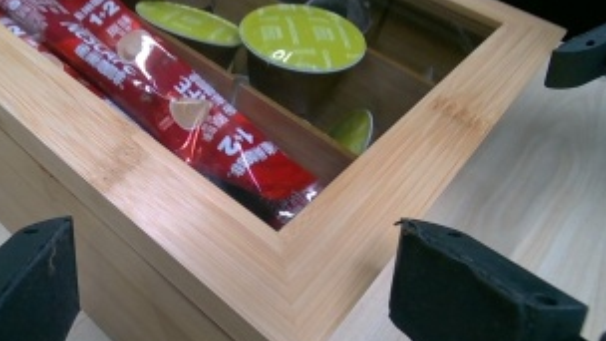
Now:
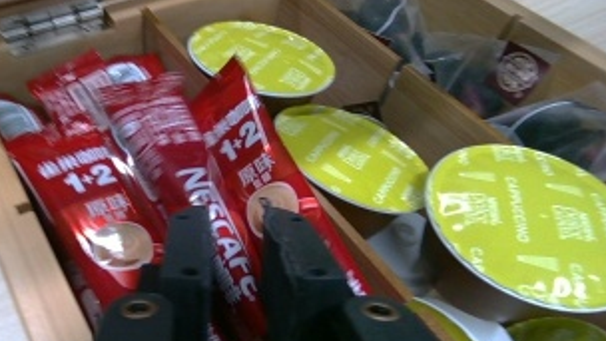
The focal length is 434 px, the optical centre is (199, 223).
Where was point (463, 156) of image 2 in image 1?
[260, 11]
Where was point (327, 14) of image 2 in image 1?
out of view
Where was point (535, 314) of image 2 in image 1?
[310, 83]
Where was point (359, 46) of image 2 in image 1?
out of view
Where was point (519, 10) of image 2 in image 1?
out of view
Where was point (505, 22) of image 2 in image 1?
out of view
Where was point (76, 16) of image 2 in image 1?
out of view
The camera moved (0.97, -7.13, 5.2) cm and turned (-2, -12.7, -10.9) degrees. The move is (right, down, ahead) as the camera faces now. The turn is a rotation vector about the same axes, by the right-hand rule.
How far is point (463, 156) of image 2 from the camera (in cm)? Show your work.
Match in image 1: (260, 11)
Lens distortion: small
With the camera's turn undone = (260, 11) rotated by (2, 12.7, 10.9) degrees = (410, 3)
Shift in y = 3 − 156 = -153 px
Pixels from centre = 3 − 223 = -220 px
Depth = (focal length × move down − pixels from centre × move ahead) ÷ shift = (434 × (-7.13) − (-220) × 5.2) ÷ (-153) = (-3094.42 − (-1144)) ÷ (-153) = -1950.42 ÷ (-153) = 12.7 cm
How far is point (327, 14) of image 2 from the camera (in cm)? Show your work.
Match in image 1: out of view, so can't triangulate
Depth by eye ≈ 17.7 cm
